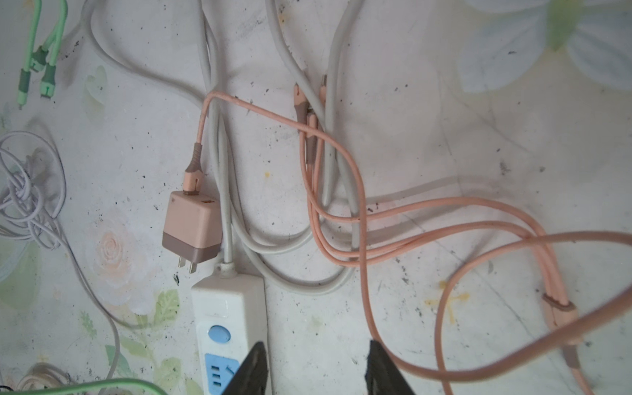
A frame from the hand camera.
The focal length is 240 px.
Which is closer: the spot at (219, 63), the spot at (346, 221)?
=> the spot at (346, 221)
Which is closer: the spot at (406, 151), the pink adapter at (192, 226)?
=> the spot at (406, 151)
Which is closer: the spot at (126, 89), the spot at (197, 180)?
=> the spot at (197, 180)
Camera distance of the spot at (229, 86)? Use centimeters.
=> 19.9 centimetres
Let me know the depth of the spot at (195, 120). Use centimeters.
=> 21.3 centimetres
